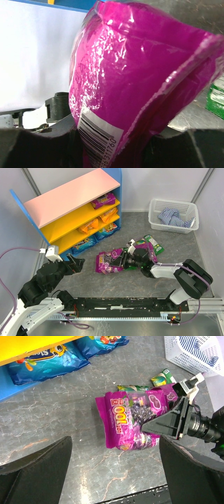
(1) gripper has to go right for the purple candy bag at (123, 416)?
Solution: yes
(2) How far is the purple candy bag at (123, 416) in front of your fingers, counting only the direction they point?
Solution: around 5.4 inches
